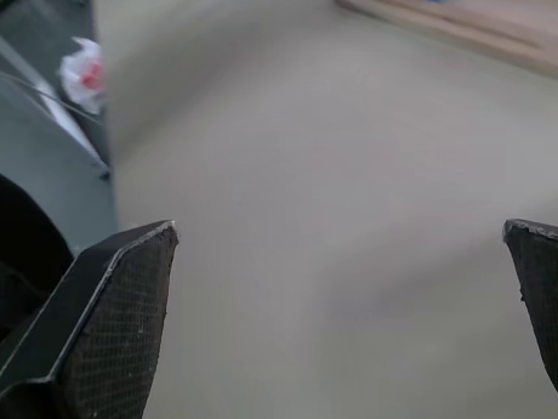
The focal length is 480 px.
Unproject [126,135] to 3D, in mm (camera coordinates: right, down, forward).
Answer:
(-97, -47, 311)

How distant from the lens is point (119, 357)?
0.071 m

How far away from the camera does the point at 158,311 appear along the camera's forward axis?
3.60 inches

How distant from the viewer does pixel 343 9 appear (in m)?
0.282

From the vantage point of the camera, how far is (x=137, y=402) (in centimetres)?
7.7

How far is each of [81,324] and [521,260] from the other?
0.081 metres

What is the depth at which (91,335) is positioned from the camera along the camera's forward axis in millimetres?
64

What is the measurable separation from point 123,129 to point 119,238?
25.1cm

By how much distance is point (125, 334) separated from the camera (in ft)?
0.243

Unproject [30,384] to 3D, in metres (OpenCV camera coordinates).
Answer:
(-0.028, 0.020, 0.055)

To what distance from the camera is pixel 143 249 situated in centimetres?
8.3

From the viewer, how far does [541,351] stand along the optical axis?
87mm

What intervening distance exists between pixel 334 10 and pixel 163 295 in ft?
0.787

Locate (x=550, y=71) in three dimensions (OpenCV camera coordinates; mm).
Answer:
(116, -59, 197)

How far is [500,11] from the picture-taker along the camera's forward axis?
0.227m

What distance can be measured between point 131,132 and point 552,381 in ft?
0.916
